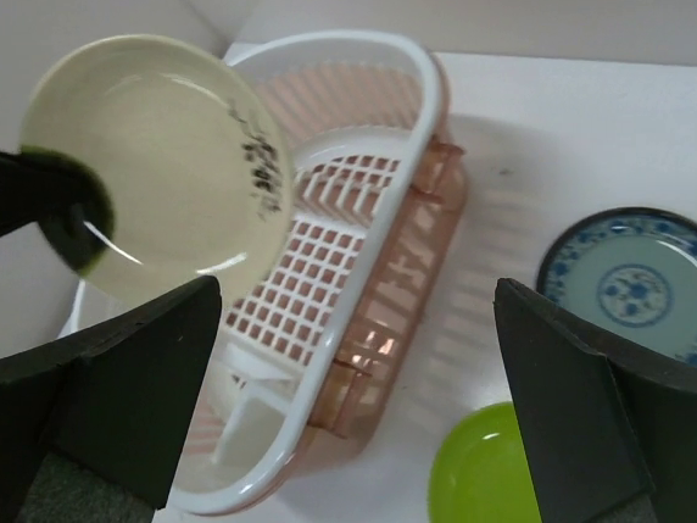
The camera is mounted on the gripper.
**Question:** From the gripper's fingertips, which is farther away: the blue patterned plate at (643,285) or the pink dish rack at (375,243)?
**Answer:** the blue patterned plate

**Question:** Is the lime green plate at (485,473) positioned on the right or on the left of the cream plate at (156,170), as seen in the image?
**Answer:** right

**Question:** If the lime green plate at (485,473) stays put, does the cream plate at (156,170) need a nudge closer to the camera or farther from the camera to meet it?
**Answer:** farther

**Question:** As seen in the frame, should the lime green plate at (485,473) be carried up or down to reach the pink dish rack at (375,243)?
**Answer:** up

